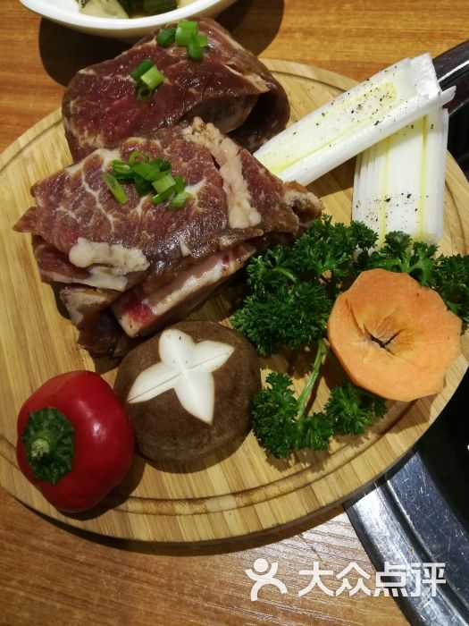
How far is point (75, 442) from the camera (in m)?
0.148
